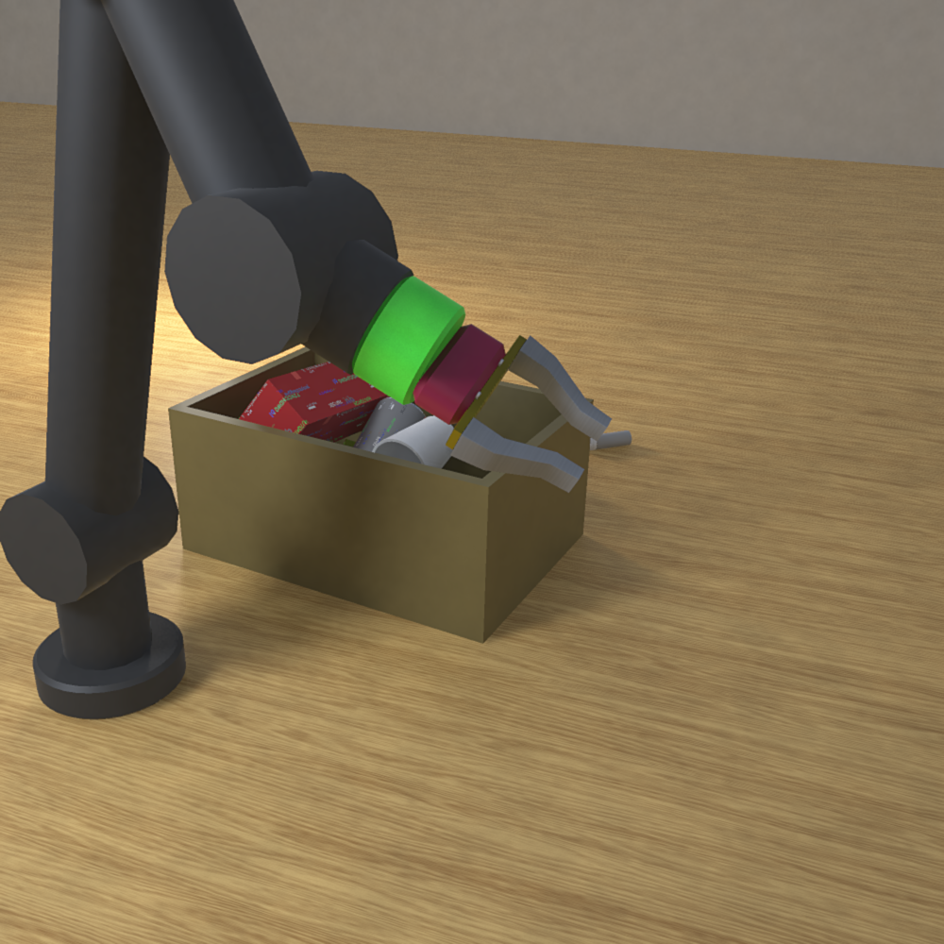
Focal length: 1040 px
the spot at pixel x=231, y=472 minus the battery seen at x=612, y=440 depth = -358 mm.
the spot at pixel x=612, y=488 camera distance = 1345 mm.
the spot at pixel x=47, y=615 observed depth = 1047 mm.
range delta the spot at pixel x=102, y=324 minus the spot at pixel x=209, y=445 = -340 mm.
